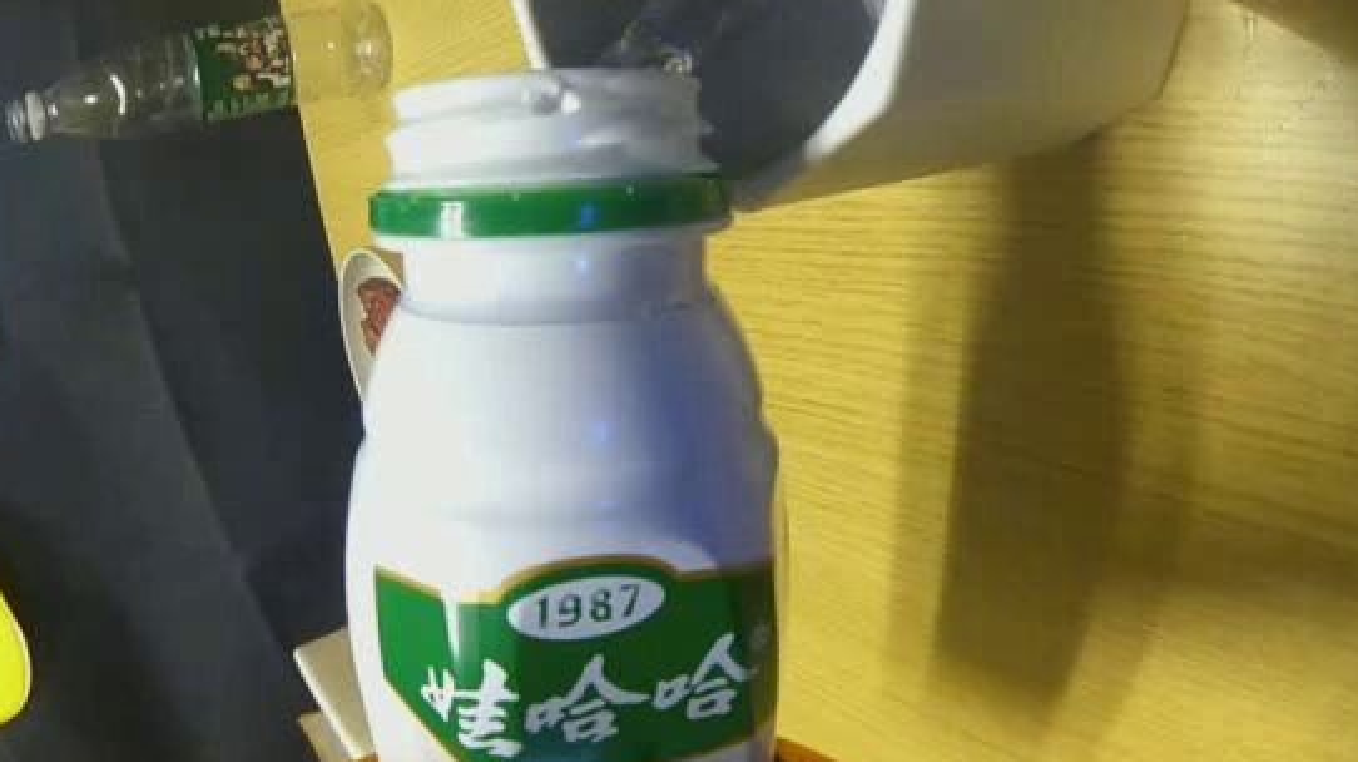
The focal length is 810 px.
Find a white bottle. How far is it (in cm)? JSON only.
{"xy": [570, 502], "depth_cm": 8.1}
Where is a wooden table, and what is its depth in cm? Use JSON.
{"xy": [1233, 452], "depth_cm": 14.9}
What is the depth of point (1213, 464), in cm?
15.4
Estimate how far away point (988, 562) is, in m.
0.218
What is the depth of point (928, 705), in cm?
25.2
